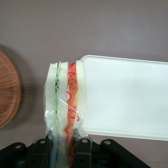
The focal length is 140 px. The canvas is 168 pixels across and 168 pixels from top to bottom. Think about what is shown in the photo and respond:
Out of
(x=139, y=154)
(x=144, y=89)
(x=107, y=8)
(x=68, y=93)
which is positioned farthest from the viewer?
(x=139, y=154)

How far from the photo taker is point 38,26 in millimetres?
420

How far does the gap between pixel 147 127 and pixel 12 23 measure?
563 millimetres

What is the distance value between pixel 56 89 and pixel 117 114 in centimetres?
37.7

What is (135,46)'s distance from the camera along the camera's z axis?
16.93 inches

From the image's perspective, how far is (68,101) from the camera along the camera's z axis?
0.13 meters

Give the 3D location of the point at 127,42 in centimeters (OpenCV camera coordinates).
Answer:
(13.6, -13.0, 42.8)

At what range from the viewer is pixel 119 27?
16.57 inches

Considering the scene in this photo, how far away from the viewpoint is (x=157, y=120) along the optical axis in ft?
1.54

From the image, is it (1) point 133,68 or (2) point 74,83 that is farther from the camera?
(1) point 133,68

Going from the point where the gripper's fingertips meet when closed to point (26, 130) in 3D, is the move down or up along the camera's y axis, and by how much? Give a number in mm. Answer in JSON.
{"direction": "down", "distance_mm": 113}

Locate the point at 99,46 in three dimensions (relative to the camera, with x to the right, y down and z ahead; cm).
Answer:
(4.8, -11.7, 43.1)

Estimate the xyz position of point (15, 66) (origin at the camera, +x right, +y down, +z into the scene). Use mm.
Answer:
(-225, -58, 439)

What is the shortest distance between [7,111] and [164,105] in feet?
1.71

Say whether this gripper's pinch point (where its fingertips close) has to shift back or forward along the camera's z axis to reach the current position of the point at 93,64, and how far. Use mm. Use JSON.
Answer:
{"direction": "forward", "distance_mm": 274}

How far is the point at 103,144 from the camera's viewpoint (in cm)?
10.8

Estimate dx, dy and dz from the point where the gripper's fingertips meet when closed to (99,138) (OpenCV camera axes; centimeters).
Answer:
(7.0, 13.9, 32.0)

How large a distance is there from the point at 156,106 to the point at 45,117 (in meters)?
0.44

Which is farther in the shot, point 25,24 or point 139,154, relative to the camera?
point 139,154

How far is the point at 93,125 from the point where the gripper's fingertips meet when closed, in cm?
32.6

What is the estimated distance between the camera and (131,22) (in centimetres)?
41.9

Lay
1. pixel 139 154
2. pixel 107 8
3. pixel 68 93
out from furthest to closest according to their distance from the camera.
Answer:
pixel 139 154 → pixel 107 8 → pixel 68 93

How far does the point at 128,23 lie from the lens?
41.9 centimetres

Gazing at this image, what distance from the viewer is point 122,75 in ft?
1.46

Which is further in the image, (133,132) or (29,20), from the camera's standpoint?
(133,132)

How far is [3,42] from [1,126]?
0.27 metres

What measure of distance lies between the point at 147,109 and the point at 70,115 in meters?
0.41
